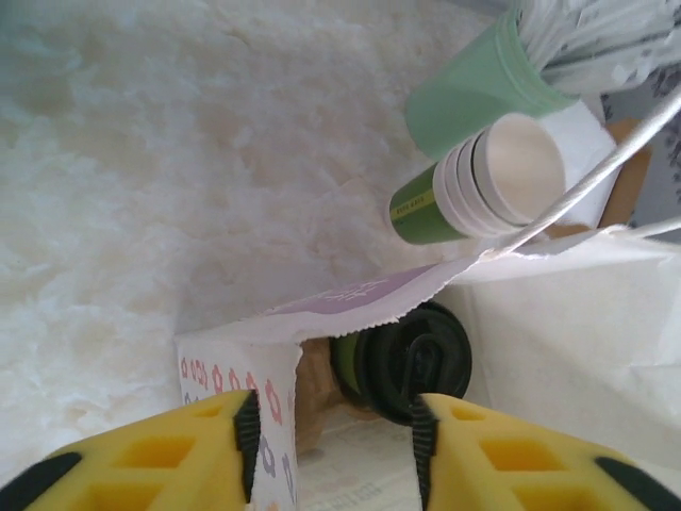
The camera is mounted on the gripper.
(1) The round black plastic lid at (410, 363): how far in front of the fingers, along the direction the hand points? A rough figure will do.
Solution: 147 mm
(2) From the jaws, how far left or right is the round black plastic lid at (410, 363)? A rough figure will do.
Solution: Right by 48 mm
